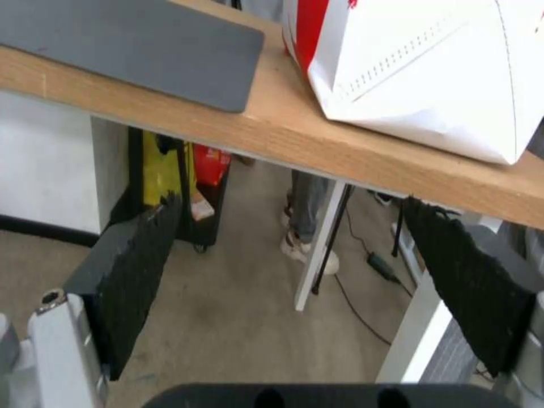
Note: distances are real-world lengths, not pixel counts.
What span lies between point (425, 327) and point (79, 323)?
442 mm

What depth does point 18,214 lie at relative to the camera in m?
1.014

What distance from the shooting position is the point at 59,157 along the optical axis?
933 millimetres

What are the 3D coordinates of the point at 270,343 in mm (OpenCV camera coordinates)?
(-7, 376, 982)

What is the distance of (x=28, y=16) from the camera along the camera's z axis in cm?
23.6

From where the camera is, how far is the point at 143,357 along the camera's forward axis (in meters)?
0.835

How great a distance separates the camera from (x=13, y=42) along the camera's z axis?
0.188 m

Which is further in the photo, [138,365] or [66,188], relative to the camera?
[66,188]

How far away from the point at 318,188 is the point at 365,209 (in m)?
0.723

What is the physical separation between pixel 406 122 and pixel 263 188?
1403mm

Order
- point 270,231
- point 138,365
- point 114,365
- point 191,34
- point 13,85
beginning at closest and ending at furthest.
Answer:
point 114,365 < point 13,85 < point 191,34 < point 138,365 < point 270,231

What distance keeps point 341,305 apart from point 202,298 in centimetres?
58.9

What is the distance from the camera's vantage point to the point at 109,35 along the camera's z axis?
9.97 inches

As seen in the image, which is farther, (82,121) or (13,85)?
(82,121)

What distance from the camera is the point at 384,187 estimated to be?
0.226m

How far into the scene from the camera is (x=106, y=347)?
7.6 centimetres

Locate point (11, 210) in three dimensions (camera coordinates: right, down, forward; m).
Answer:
(-0.971, 0.018, 1.008)

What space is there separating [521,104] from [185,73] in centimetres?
28.7

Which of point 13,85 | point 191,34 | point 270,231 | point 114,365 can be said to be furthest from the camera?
point 270,231

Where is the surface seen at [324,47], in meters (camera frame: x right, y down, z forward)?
(0.045, -0.100, 0.232)

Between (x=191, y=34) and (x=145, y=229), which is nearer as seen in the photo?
(x=145, y=229)

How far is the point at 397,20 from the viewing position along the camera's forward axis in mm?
209

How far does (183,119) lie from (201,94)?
2.0cm
